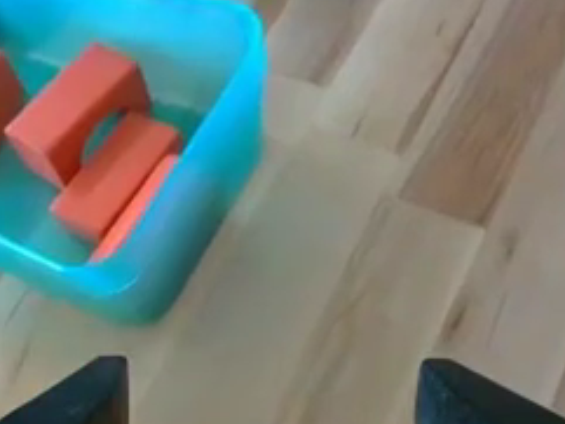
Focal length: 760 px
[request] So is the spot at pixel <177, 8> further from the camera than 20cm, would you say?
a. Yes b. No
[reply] a
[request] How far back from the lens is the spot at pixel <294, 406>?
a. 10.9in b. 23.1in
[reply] a
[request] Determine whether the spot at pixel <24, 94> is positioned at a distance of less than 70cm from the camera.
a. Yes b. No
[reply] a
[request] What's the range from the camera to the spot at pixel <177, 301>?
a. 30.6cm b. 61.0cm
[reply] a
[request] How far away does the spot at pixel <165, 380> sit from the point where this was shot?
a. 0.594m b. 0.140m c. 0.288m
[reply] c
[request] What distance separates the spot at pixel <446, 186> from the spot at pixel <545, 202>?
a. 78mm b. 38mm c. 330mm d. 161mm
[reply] b
